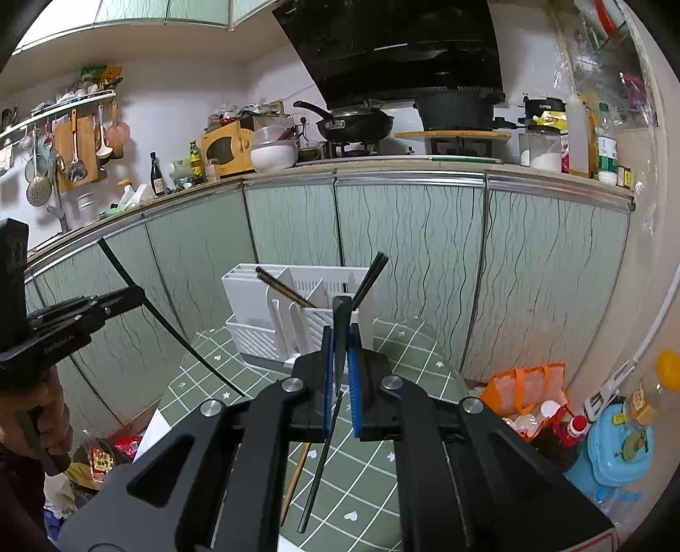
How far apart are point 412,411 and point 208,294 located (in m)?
1.03

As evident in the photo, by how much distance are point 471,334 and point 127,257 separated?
1.11 metres

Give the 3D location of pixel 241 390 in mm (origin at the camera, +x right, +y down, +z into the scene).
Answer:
(-171, 211, 407)

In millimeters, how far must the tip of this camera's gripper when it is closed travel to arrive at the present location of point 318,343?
251

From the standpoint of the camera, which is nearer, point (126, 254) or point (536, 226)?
point (536, 226)

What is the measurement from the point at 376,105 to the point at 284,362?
36.44 inches

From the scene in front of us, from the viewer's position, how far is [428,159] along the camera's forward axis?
2.071 ft

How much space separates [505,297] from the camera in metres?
0.61

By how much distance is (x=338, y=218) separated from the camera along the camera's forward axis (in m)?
0.82

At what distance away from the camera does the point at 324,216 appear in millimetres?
848

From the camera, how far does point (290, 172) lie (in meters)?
0.85

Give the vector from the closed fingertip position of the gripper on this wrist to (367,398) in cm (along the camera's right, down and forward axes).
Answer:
(0.8, 0.4, -5.3)

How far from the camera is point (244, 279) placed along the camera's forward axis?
1.295ft

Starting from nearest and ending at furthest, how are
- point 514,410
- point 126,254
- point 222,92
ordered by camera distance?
point 514,410 → point 126,254 → point 222,92

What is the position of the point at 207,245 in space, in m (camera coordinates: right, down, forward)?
(-0.500, -0.099, 0.915)

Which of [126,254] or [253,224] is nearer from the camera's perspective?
[126,254]

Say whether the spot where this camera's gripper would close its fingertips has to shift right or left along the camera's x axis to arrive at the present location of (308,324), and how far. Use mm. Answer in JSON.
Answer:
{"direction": "left", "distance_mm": 41}

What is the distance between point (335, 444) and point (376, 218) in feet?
2.00

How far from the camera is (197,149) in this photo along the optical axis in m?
1.25

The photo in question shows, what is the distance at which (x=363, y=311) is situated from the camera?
0.35 metres

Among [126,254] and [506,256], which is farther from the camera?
[126,254]

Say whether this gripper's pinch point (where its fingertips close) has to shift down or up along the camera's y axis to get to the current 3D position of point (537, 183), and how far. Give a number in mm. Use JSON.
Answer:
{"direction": "up", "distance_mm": 242}

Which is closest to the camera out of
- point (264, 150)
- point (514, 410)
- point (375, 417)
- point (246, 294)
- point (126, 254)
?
point (375, 417)

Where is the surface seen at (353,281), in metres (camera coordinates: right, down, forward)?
(0.025, 0.015, 0.397)

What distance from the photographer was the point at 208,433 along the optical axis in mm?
55

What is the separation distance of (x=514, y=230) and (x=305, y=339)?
544 millimetres

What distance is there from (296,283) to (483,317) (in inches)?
21.84
